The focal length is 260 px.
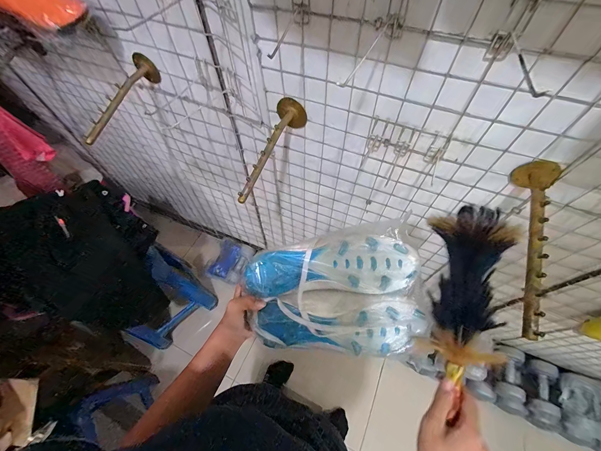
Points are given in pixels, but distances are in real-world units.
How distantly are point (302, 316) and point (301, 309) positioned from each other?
0.033 feet

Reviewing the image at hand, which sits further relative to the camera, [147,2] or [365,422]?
[365,422]

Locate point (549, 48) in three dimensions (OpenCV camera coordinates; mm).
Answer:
(324, -230, 333)

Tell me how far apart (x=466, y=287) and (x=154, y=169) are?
4.160 feet

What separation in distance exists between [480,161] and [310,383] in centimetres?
118.0

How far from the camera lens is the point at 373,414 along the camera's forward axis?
1.102 m

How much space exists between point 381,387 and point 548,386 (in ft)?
2.136

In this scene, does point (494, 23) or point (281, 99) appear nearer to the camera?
point (494, 23)

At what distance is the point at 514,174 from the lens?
49.2cm

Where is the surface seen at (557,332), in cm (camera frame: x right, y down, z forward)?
(91.7, 38.3, 91.3)

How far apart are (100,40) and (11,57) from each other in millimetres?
427

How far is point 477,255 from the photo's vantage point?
1.083ft

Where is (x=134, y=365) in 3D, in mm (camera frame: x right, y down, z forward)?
(-746, 629, 1150)

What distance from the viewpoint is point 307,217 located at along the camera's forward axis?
0.938 metres

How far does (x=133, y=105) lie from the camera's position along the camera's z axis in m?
0.823

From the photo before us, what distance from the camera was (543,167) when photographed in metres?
0.460

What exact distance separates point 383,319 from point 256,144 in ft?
1.894

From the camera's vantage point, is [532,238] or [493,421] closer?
[532,238]

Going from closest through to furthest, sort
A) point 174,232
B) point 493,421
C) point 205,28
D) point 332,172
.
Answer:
1. point 205,28
2. point 332,172
3. point 493,421
4. point 174,232

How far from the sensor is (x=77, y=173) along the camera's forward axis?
141.6cm

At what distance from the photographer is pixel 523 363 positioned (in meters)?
1.076

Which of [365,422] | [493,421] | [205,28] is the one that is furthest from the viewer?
[493,421]

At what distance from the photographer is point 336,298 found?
39.9 centimetres
